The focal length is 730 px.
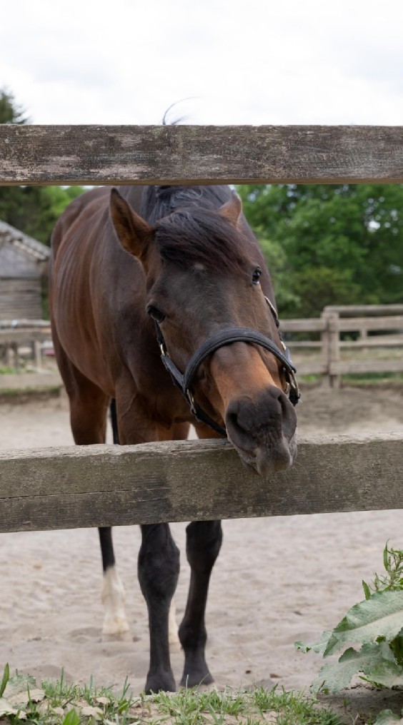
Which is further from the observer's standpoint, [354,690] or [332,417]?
[332,417]

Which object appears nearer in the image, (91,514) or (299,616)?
(91,514)

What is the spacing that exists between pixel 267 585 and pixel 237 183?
135 inches

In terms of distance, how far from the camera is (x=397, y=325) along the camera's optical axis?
13695 mm

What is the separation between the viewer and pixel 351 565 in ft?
16.8

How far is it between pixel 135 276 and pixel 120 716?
1896 millimetres

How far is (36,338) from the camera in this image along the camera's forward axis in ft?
49.8

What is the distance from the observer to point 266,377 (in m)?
2.04

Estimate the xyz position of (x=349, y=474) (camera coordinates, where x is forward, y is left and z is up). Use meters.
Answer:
(2.04, -0.41, -0.31)

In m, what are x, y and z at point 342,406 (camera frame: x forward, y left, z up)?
(11.93, -2.30, -0.72)

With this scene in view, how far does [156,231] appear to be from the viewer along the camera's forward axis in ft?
8.80

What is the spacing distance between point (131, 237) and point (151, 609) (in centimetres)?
166

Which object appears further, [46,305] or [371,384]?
[46,305]

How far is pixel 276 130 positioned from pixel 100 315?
5.81 ft

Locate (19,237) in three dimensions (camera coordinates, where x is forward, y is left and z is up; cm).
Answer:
(2723, 678, 467)

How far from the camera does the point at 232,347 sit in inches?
84.4

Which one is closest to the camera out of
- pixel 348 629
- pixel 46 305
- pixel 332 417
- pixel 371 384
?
pixel 348 629

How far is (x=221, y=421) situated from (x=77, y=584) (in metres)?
3.13

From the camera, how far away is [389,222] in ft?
127

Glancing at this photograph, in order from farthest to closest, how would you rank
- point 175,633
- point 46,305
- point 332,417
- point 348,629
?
point 46,305, point 332,417, point 175,633, point 348,629

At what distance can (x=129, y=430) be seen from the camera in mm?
3365

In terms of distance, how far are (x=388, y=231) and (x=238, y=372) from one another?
126 ft

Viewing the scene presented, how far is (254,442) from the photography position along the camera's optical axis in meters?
1.91
